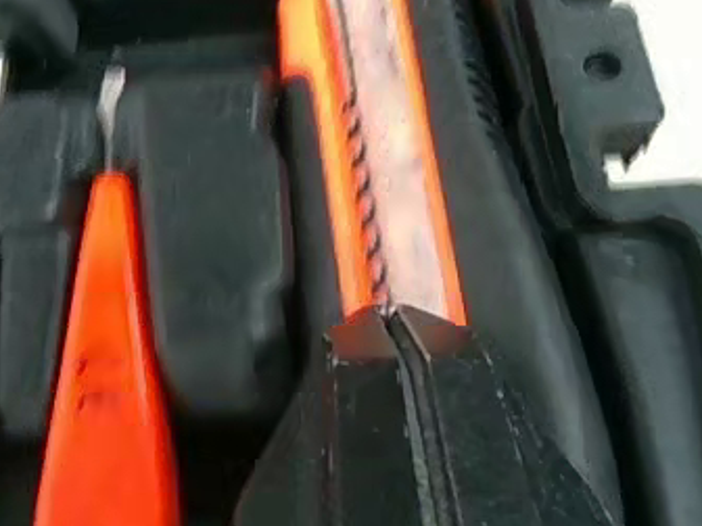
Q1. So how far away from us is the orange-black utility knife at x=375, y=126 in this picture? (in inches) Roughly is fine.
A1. 5 in

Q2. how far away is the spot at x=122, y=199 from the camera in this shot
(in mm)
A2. 115 mm

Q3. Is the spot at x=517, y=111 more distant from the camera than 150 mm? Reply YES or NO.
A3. NO

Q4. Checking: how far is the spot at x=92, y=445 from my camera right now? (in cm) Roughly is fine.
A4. 10 cm

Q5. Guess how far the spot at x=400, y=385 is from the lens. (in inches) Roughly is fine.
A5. 3 in

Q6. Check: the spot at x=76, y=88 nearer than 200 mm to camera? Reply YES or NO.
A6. YES

